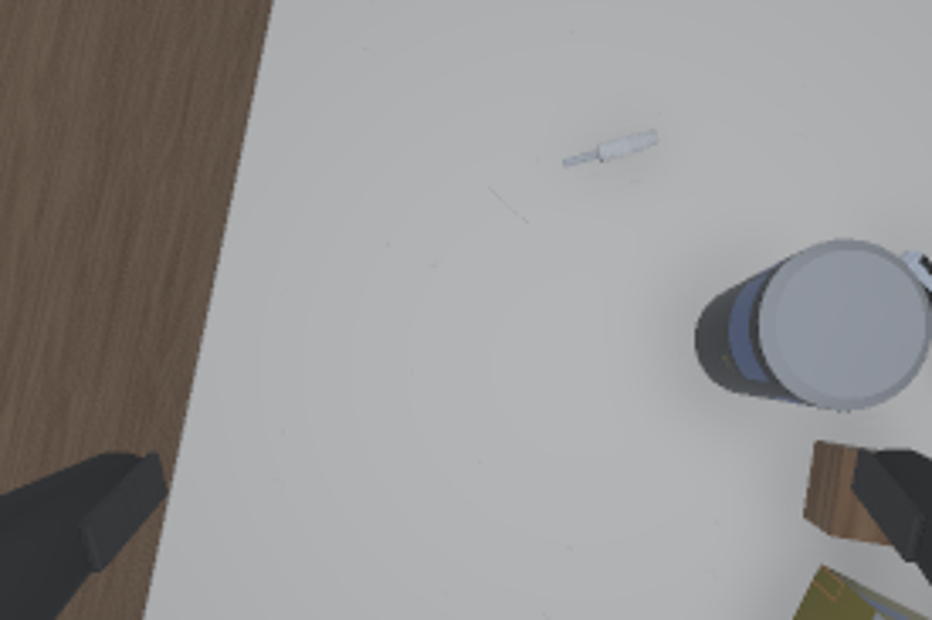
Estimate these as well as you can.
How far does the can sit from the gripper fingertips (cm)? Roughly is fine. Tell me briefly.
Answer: Around 15 cm to the can.
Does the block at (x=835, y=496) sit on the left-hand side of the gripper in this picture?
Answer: No.
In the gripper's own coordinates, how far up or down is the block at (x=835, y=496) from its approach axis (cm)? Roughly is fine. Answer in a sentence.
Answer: I'd say 13 cm down.
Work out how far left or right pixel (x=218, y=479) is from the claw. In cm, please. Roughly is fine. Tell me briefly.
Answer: Best guess: 16 cm left.
